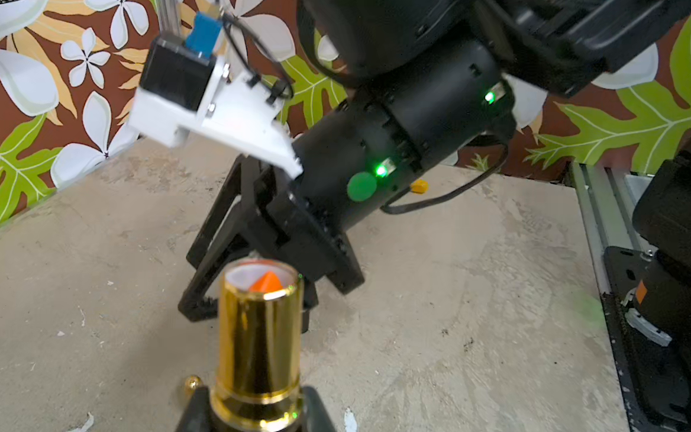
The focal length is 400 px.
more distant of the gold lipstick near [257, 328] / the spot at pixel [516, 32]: The spot at pixel [516, 32].
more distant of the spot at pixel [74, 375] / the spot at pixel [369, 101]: The spot at pixel [74, 375].
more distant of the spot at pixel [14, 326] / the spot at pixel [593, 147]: The spot at pixel [593, 147].
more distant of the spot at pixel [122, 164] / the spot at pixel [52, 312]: The spot at pixel [122, 164].
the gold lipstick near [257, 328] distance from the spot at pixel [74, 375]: 36.4 centimeters.
